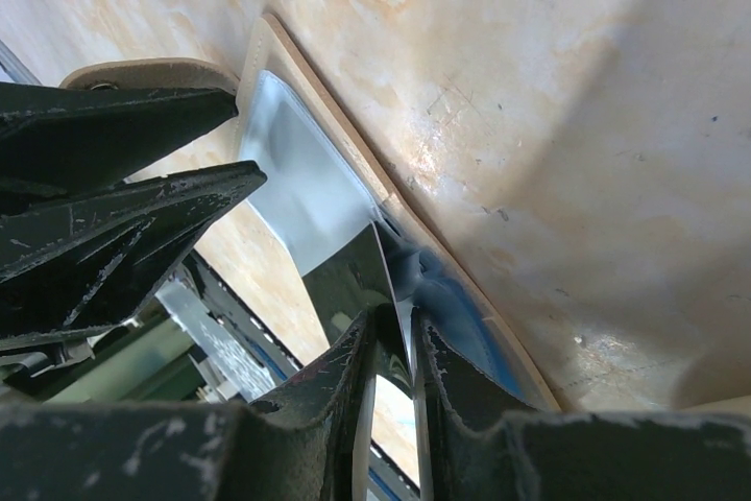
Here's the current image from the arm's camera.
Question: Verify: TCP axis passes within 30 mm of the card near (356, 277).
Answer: Yes.

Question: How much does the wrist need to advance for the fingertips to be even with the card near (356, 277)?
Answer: About 11 mm.

